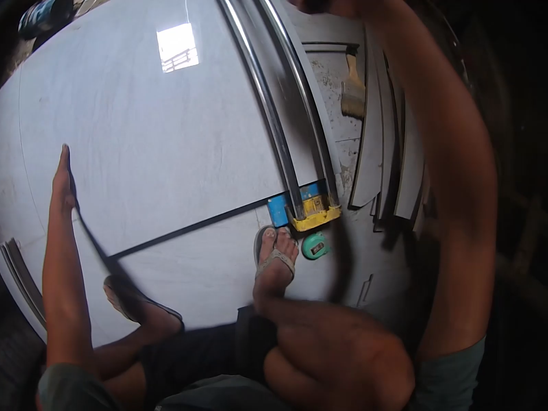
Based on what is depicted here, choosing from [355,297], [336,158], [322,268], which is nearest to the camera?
[336,158]

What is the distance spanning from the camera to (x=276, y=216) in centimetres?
46.4

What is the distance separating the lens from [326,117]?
430 mm

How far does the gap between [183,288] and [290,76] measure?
56.7cm

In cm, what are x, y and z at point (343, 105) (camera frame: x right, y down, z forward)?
(17.7, -24.6, 46.1)

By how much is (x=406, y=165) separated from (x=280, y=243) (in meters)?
0.376

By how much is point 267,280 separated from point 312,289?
18.0 cm

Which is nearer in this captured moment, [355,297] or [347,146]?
[347,146]

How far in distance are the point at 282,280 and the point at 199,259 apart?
20.5cm

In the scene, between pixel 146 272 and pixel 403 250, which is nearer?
pixel 146 272

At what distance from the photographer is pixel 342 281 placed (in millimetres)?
612

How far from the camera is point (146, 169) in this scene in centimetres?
35.2

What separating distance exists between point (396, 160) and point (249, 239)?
0.469 meters

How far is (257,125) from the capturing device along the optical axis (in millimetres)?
392

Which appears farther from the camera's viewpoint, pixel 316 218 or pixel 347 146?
pixel 347 146

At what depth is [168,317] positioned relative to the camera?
1.441ft

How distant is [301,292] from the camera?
1.820 ft

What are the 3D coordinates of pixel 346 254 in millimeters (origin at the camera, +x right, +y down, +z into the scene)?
(215, 140, 585)

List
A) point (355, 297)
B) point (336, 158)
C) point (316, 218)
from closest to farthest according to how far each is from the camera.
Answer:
1. point (316, 218)
2. point (336, 158)
3. point (355, 297)

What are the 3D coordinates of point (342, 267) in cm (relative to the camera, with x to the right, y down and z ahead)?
(21.2, 18.1, 59.5)

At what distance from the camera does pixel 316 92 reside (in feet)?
1.335

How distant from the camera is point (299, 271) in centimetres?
55.1

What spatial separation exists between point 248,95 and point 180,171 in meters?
0.201
